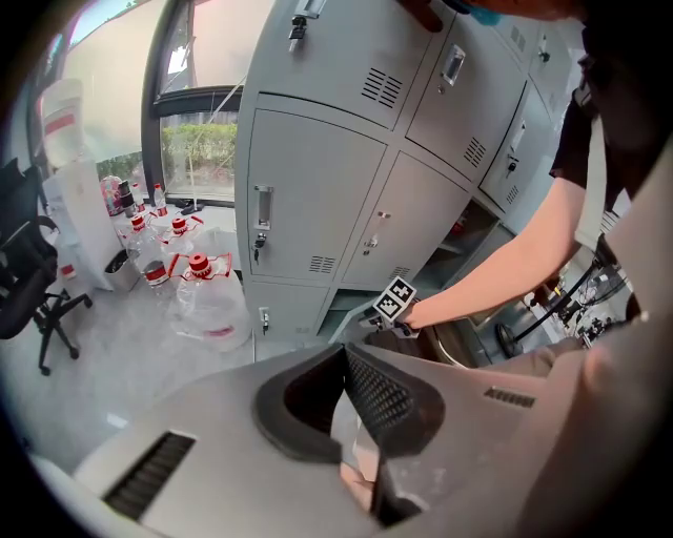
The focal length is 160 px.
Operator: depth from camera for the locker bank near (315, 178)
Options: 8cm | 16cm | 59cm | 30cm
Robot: 30cm
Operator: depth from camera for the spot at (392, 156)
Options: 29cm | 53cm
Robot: 29cm
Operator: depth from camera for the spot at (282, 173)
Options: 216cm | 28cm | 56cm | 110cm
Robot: 28cm
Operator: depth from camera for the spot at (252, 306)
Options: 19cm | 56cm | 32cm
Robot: 56cm
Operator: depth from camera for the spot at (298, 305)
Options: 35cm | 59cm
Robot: 59cm
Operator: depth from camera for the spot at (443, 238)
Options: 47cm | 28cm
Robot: 47cm
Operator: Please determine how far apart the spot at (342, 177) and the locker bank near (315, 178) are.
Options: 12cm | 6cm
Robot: 6cm
